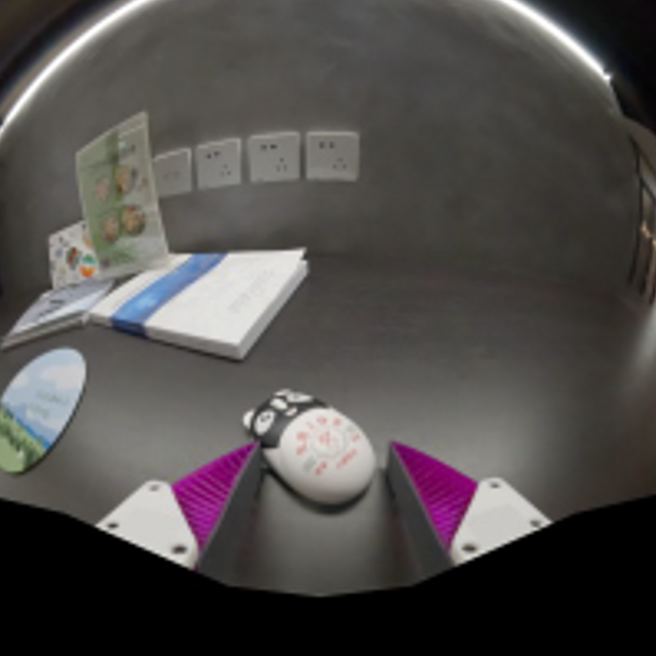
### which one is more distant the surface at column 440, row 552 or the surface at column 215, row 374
surface at column 215, row 374

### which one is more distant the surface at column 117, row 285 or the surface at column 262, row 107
surface at column 117, row 285

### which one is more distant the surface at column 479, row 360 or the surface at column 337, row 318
surface at column 337, row 318

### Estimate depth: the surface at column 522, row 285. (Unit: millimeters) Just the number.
464

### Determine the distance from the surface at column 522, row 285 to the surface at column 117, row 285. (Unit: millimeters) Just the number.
812

